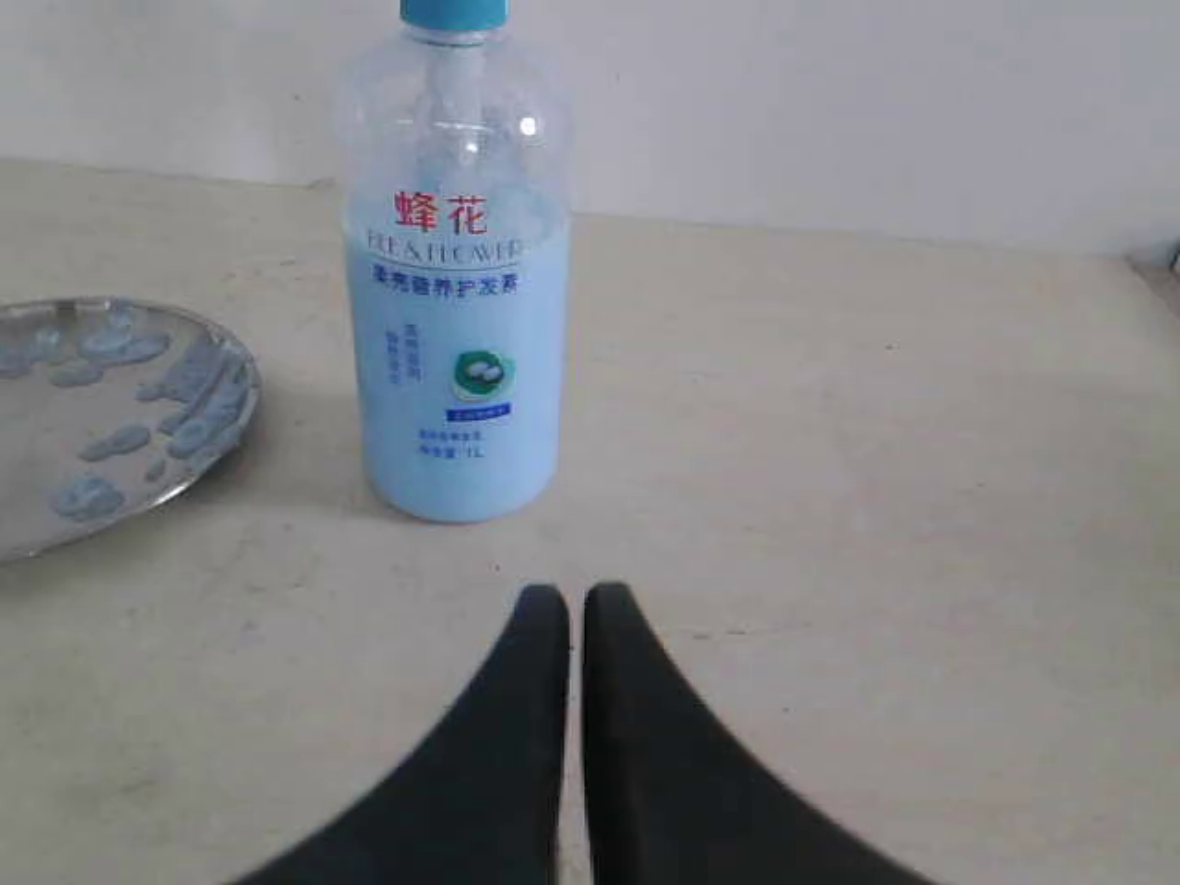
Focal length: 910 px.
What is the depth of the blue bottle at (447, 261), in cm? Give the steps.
Real size ≈ 8.2 cm
Opposite edges: (345, 261), (566, 261)
Apparent size = 566 − 345 = 221 px
Depth = focal length × real size ÷ apparent size = 910 × 8.2 ÷ 221 = 33.8 cm
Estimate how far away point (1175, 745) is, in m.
0.319
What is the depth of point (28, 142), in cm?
68.7
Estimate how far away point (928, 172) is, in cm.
64.1
